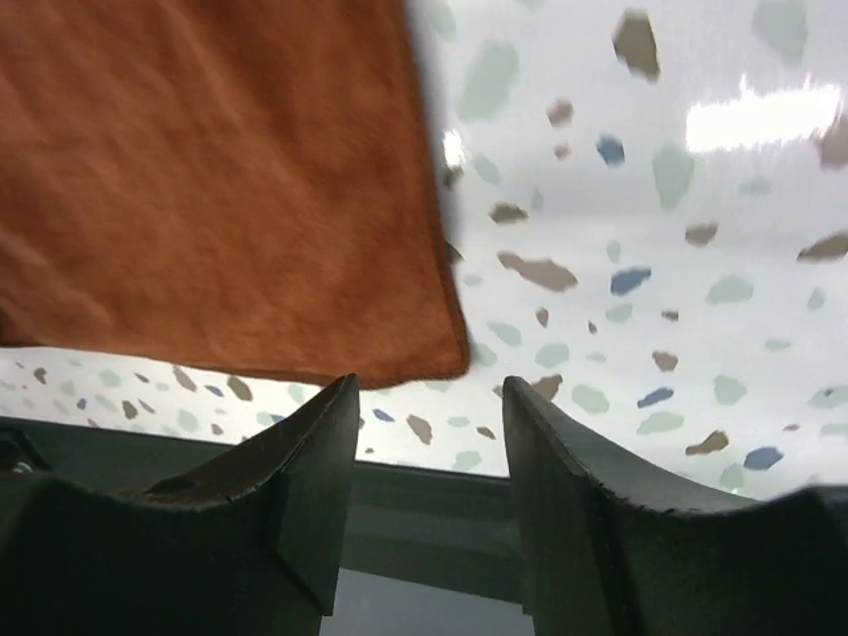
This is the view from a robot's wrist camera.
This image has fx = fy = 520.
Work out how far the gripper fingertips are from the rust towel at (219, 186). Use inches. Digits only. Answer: 5.4
